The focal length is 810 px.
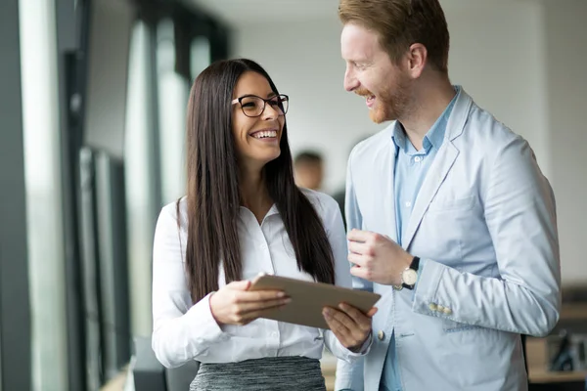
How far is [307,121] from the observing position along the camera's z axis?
37.1 feet

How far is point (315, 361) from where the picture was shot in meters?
2.19

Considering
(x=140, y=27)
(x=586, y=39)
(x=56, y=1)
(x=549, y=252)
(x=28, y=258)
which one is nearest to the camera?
(x=549, y=252)

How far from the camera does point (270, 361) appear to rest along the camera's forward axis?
211cm

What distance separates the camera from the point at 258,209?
229 centimetres

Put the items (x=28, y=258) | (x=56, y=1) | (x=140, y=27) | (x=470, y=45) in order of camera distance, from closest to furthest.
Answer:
(x=28, y=258) → (x=56, y=1) → (x=140, y=27) → (x=470, y=45)

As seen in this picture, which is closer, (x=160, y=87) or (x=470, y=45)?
(x=160, y=87)

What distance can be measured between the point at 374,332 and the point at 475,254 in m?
0.37

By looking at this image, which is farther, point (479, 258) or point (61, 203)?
point (61, 203)

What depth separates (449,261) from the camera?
2074 mm

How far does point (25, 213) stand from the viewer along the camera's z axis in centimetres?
333

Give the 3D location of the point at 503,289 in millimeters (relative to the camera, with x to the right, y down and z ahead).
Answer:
(503, 226, 1943)

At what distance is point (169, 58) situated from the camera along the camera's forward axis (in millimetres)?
8078

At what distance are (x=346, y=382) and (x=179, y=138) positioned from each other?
6.81m

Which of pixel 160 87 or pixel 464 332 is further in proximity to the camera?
pixel 160 87

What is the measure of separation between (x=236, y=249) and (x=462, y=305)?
1.98 ft

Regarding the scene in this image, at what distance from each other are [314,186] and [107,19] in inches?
104

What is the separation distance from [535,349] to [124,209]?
3.01 meters

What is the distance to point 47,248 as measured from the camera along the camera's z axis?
171 inches

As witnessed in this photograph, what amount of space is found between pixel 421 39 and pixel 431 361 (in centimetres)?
85

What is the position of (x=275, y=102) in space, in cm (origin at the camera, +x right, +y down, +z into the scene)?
(-5, -26, 222)

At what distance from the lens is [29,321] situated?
329 centimetres

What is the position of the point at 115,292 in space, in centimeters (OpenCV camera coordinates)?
(-131, 72, 600)
